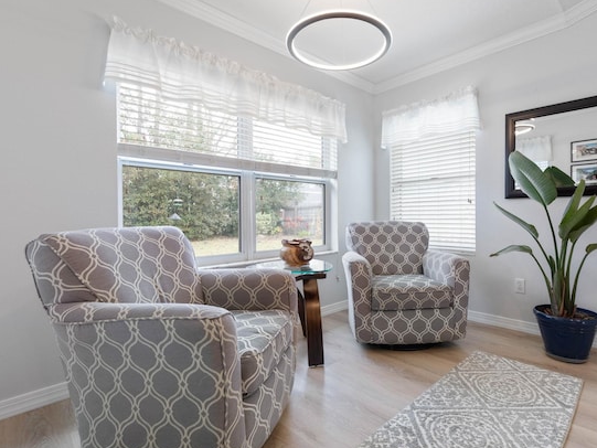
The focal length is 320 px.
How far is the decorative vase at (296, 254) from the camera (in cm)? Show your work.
Edge pixels: (280, 253), (313, 253)
Actual size ~ 23.2 cm
Size in the image = 313 - 280 = 33 px
Distance = focal length * actual size / size in the image = 320 * 23.2 / 33 = 225.0 cm
